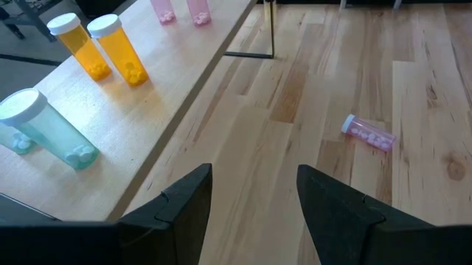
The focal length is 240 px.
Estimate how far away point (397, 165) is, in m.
0.293
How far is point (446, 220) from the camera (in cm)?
24.9
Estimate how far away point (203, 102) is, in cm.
42.3
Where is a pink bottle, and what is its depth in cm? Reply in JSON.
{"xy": [356, 127], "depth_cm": 32.1}
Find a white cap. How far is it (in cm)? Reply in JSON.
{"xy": [64, 22], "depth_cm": 21.2}
